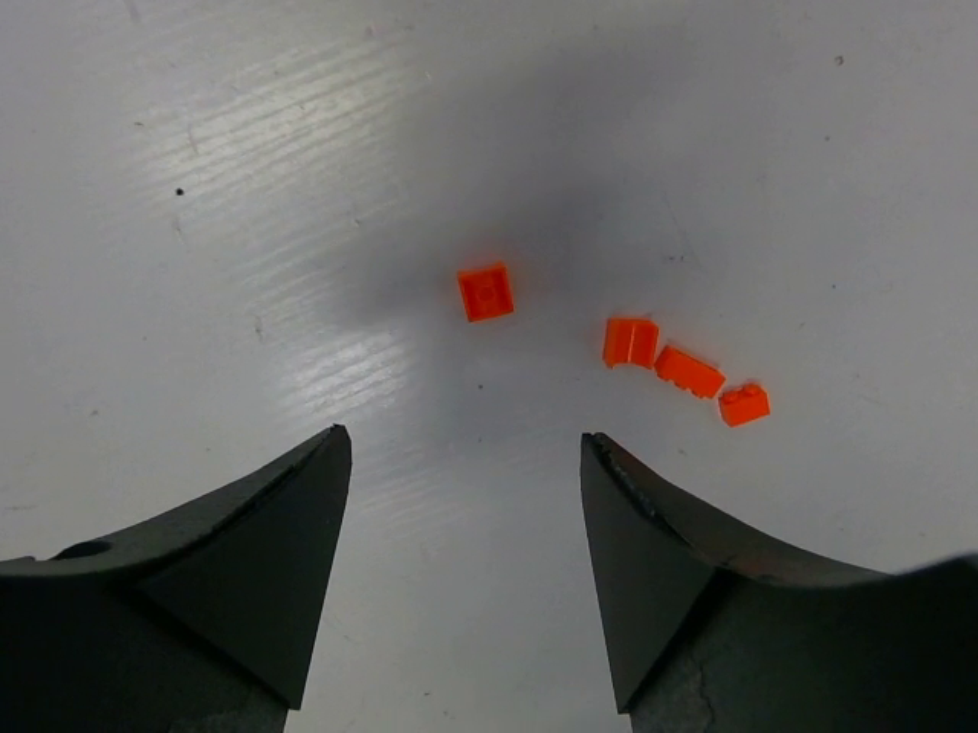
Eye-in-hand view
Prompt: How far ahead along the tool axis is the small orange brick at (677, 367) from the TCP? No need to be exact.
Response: 58 millimetres

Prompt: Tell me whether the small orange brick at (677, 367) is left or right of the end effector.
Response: right

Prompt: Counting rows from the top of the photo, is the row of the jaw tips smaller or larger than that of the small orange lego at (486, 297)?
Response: larger

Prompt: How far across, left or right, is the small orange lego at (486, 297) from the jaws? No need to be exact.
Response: right by 5 millimetres

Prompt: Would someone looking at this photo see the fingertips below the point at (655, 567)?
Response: no

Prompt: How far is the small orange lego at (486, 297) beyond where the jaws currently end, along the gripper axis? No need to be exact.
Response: 64 millimetres

